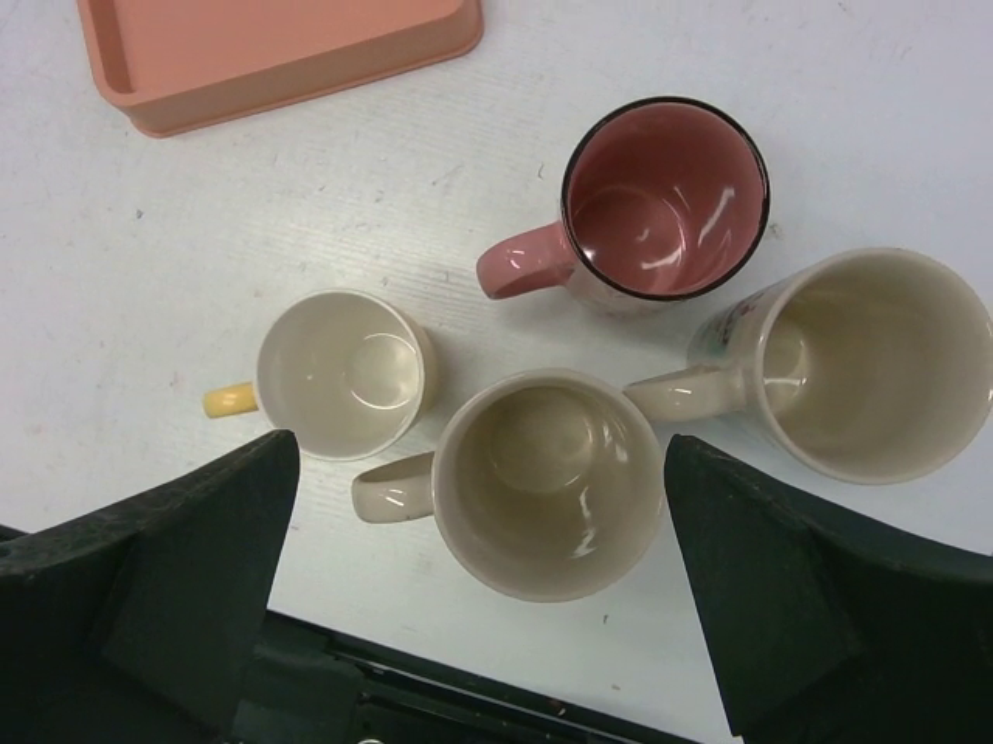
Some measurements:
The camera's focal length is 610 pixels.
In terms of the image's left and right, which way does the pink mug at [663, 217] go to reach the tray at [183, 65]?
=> left
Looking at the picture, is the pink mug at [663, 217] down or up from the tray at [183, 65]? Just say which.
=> down
